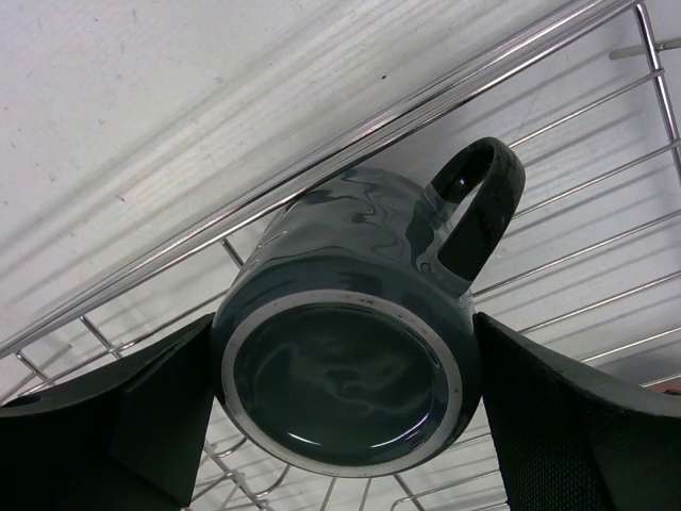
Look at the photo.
[request] How far into the scene is the surface at [645, 203], counting from the camera, in mm?
[reply] 198 mm
[request] Depth to the surface at [79, 276], please. Give it in mm.
[reply] 256 mm
[request] The surface at [122, 282] is further than the surface at [190, 432] by how much, in mm?
[reply] 138 mm
